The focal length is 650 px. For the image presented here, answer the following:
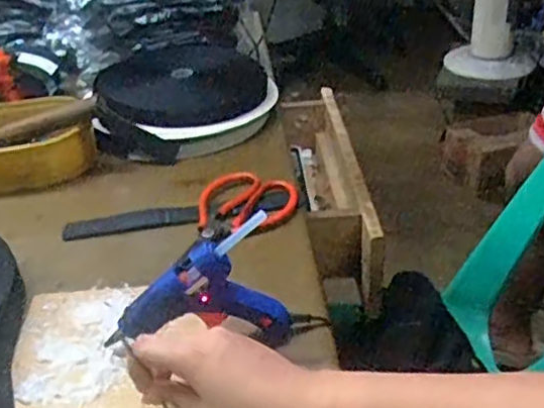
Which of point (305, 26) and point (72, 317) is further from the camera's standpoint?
point (305, 26)

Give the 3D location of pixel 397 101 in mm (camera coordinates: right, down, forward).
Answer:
(479, -393, 2491)

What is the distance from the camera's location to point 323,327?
1.741 ft

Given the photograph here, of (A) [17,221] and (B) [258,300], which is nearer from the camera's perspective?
(B) [258,300]

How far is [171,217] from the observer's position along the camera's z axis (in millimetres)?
663

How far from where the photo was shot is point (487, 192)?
177.0cm

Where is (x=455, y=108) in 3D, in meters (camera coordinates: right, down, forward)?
(0.649, -0.337, 2.300)

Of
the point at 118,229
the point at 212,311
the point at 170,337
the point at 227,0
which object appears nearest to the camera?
the point at 170,337

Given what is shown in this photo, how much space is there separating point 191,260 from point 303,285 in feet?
0.55

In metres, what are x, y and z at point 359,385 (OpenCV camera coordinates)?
(0.055, 0.114, 0.408)

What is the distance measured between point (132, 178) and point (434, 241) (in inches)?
53.14

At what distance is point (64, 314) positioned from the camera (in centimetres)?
55.1

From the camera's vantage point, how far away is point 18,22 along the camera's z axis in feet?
3.00

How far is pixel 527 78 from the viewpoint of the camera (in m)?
2.13

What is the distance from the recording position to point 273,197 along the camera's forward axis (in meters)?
0.68

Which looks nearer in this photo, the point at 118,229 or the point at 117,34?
the point at 118,229

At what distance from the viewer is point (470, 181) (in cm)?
178.2

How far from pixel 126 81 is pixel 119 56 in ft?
0.40

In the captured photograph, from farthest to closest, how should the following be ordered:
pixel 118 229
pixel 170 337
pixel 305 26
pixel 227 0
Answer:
pixel 305 26 > pixel 227 0 > pixel 118 229 > pixel 170 337

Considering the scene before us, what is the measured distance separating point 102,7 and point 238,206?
0.38 metres

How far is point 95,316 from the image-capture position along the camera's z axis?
54.5cm

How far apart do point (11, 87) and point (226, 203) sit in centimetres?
34.6

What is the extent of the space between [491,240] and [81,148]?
2.058 feet
